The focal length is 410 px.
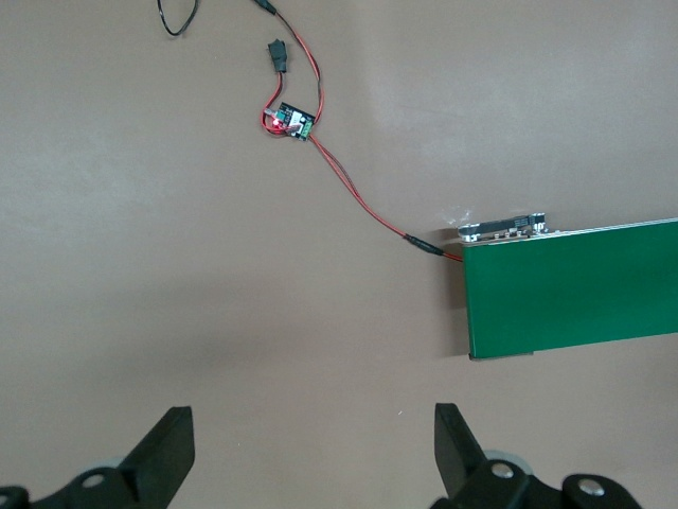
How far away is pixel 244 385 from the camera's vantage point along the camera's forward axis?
61.0cm

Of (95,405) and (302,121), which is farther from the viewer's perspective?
(95,405)

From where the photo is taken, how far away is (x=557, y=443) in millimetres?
634

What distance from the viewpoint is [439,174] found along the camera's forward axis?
567mm

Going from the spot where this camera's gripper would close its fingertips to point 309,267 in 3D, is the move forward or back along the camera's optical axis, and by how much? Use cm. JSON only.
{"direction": "forward", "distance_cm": 41.9}

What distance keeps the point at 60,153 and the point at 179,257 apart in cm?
21.0

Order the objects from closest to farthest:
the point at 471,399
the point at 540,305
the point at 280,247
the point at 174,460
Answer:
the point at 174,460
the point at 540,305
the point at 280,247
the point at 471,399

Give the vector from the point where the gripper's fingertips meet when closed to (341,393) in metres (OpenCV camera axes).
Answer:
(0.009, 0.139, 0.450)

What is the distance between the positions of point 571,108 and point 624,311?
0.278 metres

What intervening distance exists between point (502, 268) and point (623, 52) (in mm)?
338

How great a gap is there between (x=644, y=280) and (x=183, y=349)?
24.85 inches

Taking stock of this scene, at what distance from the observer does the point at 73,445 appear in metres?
0.620

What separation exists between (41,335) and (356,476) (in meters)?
0.515

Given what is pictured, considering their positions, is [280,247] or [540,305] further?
[280,247]

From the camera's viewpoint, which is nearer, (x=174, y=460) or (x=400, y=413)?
(x=174, y=460)

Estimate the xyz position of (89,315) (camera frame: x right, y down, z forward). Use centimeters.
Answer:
(-36.6, 8.1, 58.9)

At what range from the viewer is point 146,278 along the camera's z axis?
1.910ft

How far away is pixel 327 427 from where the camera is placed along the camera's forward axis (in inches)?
24.52

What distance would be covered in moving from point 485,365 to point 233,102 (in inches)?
20.42

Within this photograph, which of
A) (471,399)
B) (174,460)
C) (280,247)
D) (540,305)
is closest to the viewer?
(174,460)

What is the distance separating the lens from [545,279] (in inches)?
20.39

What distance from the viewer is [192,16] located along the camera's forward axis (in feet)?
1.734

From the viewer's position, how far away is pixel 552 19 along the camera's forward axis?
0.537 m

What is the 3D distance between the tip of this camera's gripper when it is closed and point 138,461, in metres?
0.069

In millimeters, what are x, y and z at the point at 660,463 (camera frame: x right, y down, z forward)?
(500, 322, 643)

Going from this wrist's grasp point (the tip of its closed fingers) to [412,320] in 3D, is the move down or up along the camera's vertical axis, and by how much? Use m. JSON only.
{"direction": "down", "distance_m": 0.027}

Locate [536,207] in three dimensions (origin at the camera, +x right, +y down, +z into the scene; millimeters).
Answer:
(273, -73, 575)
